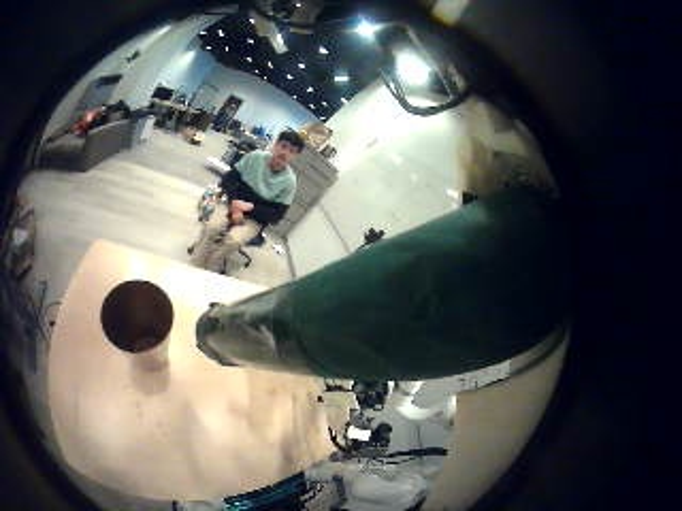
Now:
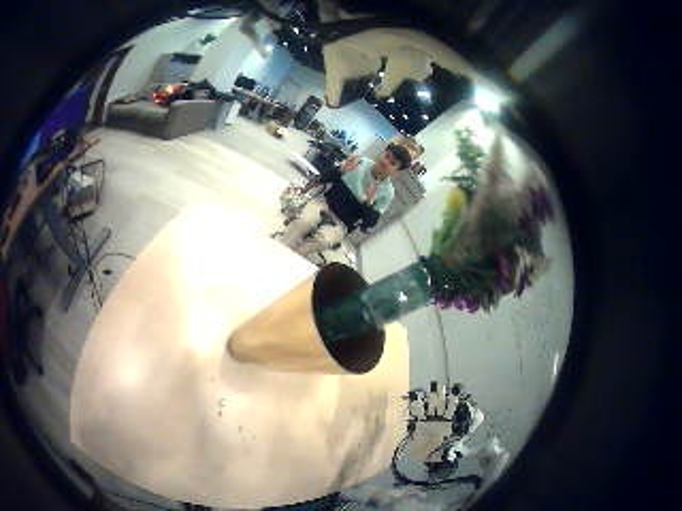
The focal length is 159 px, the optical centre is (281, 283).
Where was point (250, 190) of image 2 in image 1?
[165, 205]
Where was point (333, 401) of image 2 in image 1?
[246, 389]
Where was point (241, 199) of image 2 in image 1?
[157, 216]
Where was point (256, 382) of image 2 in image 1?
[161, 384]
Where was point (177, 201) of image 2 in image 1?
[96, 234]
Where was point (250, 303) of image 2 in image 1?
hidden
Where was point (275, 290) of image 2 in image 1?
hidden
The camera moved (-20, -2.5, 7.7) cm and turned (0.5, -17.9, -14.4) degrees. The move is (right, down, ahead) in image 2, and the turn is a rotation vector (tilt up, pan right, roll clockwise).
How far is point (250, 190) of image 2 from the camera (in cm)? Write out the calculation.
Same point in image 1: (165, 205)
Lens distortion: too large to triangulate
Estimated depth ~ 170.1 cm
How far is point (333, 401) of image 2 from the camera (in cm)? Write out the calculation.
Same point in image 1: (246, 389)
Lens distortion: too large to triangulate
Estimated depth ~ 37.8 cm
